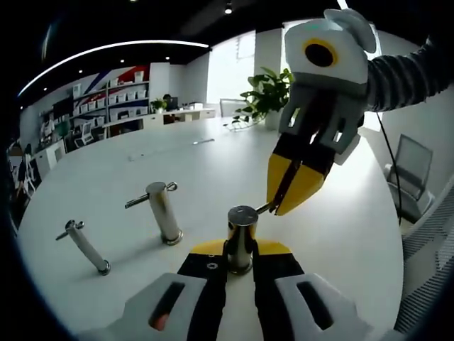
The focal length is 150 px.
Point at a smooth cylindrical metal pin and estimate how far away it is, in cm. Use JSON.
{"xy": [243, 217], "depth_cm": 9.1}
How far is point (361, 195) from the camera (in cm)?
22.5
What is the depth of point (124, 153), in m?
0.39
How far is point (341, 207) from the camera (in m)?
0.20
